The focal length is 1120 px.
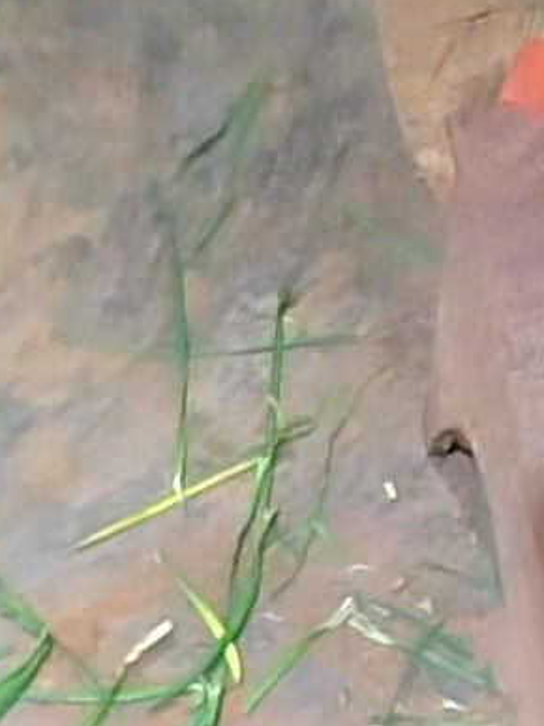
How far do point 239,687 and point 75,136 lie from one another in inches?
29.16

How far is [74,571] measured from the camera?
3.023ft

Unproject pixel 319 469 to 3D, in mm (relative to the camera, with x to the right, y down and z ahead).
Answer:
(42, 94, 986)

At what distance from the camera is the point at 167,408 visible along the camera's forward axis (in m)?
1.034

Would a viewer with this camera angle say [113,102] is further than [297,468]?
Yes

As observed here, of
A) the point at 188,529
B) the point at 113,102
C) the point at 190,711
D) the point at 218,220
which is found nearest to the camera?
the point at 190,711

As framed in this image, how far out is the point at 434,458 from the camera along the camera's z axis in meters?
0.974

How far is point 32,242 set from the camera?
1.203 metres

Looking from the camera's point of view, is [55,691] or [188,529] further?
[188,529]

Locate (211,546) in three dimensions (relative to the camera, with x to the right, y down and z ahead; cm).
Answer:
(-5.1, 15.3, 93.1)

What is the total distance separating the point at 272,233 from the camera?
1.210 m

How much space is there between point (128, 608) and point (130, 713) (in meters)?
0.094

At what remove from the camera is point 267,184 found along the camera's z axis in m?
1.264

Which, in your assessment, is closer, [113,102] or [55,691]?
[55,691]

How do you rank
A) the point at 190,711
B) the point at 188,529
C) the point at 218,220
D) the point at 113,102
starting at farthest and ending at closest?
1. the point at 113,102
2. the point at 218,220
3. the point at 188,529
4. the point at 190,711

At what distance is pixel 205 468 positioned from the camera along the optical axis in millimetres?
987

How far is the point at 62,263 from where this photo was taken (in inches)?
45.85

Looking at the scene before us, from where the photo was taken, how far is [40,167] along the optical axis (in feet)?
4.293

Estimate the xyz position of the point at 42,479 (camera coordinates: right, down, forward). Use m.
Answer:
(-0.196, 0.103, 0.993)

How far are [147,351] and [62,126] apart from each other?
1.228 ft

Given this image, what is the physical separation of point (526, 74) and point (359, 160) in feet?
0.723

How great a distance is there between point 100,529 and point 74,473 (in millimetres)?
61

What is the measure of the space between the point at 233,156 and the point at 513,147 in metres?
0.576
